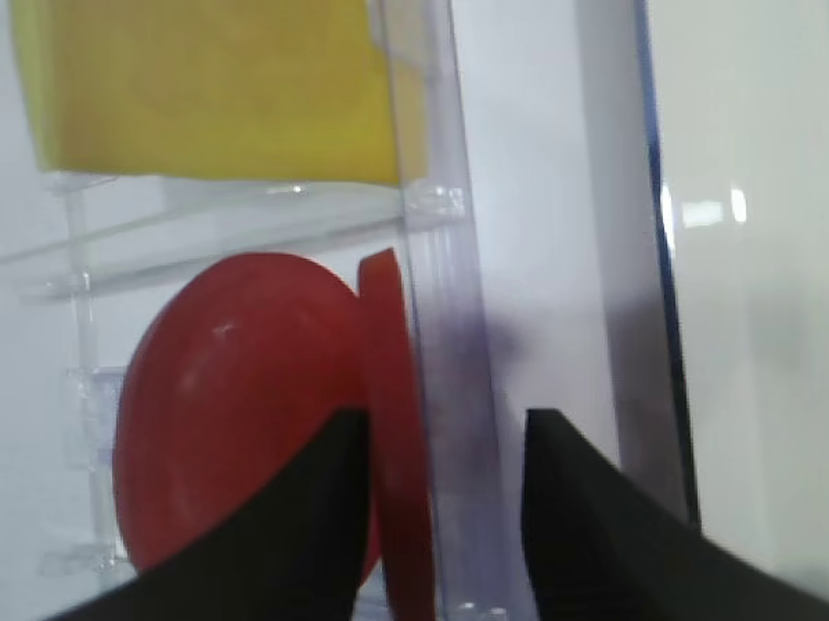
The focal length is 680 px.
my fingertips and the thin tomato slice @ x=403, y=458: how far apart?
about 21 mm
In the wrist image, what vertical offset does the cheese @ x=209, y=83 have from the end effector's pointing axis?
60 mm up
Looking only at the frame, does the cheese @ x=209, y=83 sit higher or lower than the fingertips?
higher
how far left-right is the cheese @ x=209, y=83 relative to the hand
51 mm left
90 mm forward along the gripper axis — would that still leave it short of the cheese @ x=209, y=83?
nope
